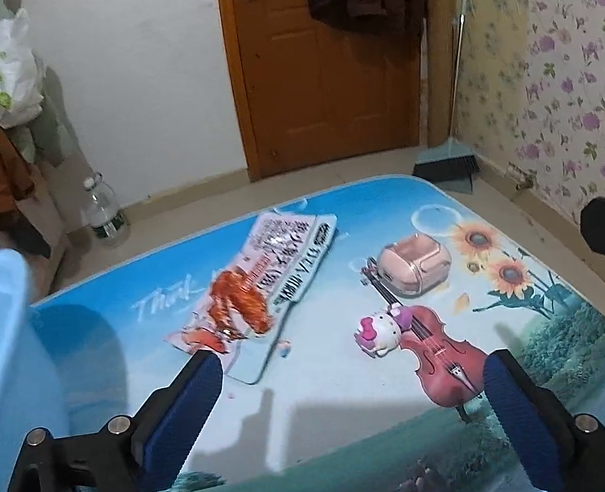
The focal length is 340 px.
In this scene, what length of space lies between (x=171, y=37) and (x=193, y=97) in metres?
0.303

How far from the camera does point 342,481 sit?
0.444ft

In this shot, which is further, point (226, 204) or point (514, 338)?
point (226, 204)

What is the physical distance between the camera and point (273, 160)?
1602 millimetres

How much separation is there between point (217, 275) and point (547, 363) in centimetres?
25.3

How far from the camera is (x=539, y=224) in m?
1.099

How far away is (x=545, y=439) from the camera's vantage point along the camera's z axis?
0.054 metres

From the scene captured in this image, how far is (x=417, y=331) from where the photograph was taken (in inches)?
7.93

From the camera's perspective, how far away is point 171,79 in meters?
1.252

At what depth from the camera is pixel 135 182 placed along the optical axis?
1468 millimetres

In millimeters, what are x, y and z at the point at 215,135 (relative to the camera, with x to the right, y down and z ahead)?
(-412, -505, 1469)

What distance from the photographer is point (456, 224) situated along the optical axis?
0.285 m

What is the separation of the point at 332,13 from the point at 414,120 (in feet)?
2.463

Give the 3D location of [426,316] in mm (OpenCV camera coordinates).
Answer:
(82, 47, 210)

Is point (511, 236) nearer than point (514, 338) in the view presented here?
No

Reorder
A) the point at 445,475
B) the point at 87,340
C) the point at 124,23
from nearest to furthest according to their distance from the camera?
the point at 445,475 < the point at 87,340 < the point at 124,23

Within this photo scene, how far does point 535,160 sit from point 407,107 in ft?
2.494

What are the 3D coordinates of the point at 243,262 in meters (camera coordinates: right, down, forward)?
(-0.048, 0.013, 0.266)

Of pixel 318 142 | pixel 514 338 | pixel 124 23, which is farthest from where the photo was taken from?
pixel 318 142

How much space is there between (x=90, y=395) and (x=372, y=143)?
67.18 inches

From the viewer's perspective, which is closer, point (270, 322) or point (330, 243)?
point (270, 322)

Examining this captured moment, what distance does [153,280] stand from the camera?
287 millimetres

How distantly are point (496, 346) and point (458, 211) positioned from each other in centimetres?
15.8
